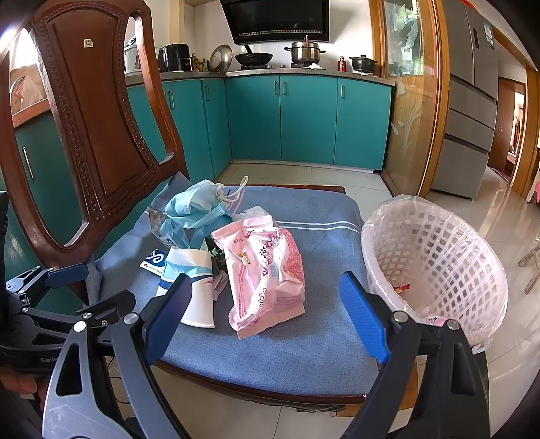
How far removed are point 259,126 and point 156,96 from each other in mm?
1240

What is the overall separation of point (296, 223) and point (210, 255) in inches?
6.82

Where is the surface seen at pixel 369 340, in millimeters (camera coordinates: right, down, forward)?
(44, 52, 70)

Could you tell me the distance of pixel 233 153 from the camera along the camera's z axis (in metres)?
1.681

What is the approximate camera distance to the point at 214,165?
55.40 inches

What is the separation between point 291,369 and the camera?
6.35 inches

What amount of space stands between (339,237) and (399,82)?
1.495 meters

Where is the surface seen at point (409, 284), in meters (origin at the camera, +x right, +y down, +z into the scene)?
(0.306, 0.140, 0.357)

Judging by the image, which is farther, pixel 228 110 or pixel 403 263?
pixel 228 110

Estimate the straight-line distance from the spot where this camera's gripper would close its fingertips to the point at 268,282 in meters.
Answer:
0.065

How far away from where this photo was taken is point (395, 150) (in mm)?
1248

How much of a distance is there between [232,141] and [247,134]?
0.482 feet

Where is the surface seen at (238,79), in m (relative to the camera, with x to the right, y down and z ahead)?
(-0.218, -1.046, 1.300)

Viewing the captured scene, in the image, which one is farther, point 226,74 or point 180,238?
point 226,74

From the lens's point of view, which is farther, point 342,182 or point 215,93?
point 342,182

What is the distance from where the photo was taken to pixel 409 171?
103.6 cm

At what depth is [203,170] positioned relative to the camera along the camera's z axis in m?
1.273

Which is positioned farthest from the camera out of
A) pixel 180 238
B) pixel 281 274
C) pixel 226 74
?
pixel 226 74

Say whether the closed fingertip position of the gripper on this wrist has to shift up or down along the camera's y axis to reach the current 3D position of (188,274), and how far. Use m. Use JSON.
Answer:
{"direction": "down", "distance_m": 0.023}

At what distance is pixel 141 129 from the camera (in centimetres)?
67.1

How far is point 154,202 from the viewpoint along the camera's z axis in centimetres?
42.5

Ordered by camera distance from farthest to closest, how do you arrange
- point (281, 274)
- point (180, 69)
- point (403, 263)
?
point (180, 69) > point (403, 263) > point (281, 274)

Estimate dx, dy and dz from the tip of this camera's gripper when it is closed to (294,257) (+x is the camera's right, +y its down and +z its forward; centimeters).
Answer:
(2.7, 0.3, 8.2)

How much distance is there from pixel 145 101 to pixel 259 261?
2.774 feet

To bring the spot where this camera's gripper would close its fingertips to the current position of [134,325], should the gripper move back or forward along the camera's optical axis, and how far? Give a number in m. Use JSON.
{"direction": "back", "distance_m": 0.066}

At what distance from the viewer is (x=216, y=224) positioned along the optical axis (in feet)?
0.904

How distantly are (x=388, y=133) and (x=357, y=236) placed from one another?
1492mm
